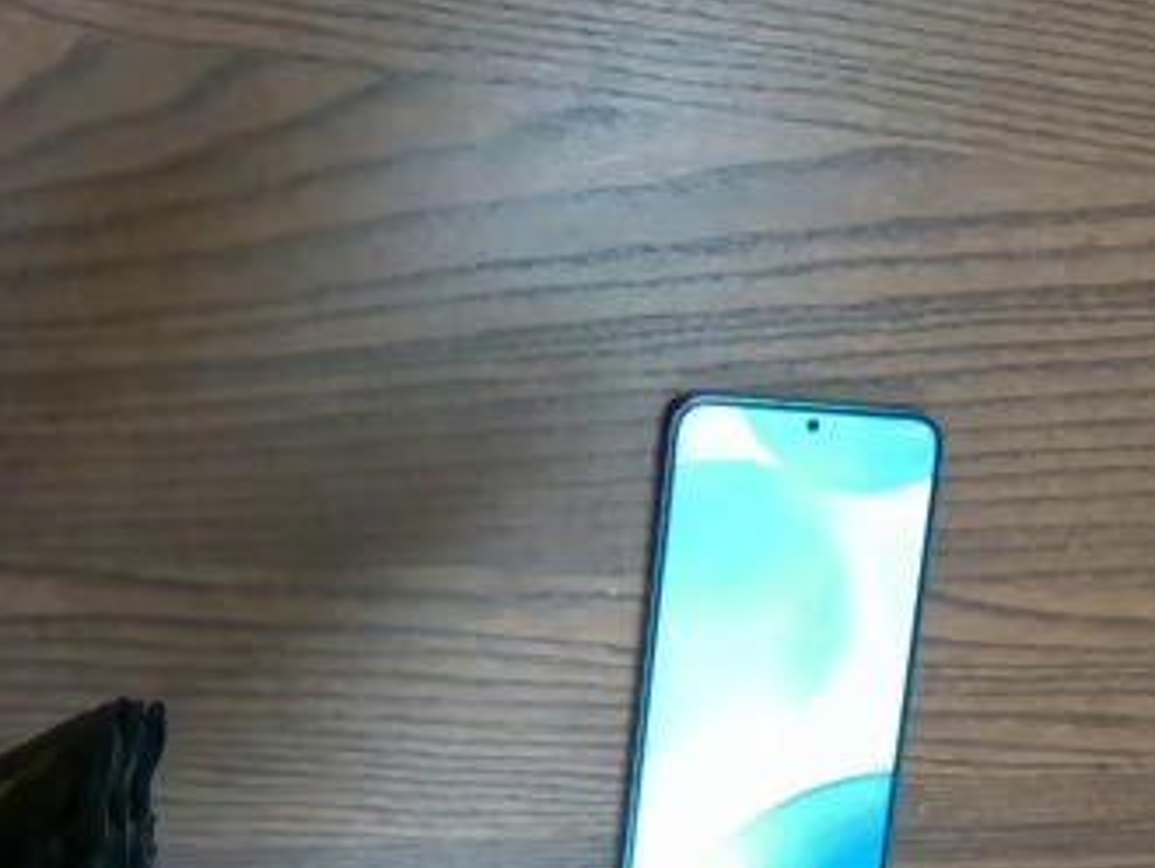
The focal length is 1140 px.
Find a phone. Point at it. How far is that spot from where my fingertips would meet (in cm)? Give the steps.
Where the fingertips would meet: at (691, 780), depth ~ 9.5 cm
Phone: at (796, 481), depth ~ 29.7 cm
Ahead = object depth - fingertip depth = 29.7 - 9.5 = 20.2 cm
Right of the fingertips ~ 2.5 cm
Down from the fingertips ~ -0.7 cm
Distance = sqrt(ahead**2 + right**2 + down**2) = sqrt(20.2**2 + 2.5**2 + (-0.7)**2) = 20.4 cm
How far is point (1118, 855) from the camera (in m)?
0.351
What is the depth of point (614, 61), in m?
0.279
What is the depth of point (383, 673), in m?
0.285
